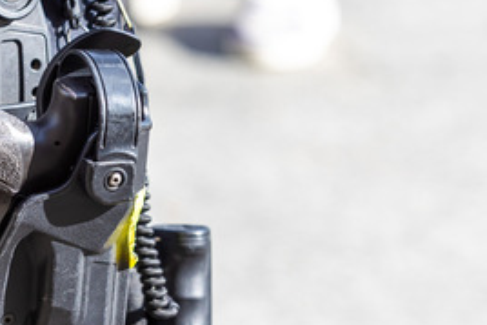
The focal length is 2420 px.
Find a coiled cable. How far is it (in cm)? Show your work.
Pixel: (151, 267)
Endpoints: (144, 191), (160, 318)
Span in the image = sqrt((160 - 144)^2 + (318 - 191)^2) = 128 px
Actual span: about 7.4 cm
Depth = focal length * actual span / span in the image = 2420 * 7.4 / 128 = 139.9 cm
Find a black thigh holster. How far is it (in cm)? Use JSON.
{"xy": [0, 142], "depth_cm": 129.2}
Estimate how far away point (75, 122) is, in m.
1.290
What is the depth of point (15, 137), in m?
1.295
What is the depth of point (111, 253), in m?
1.335
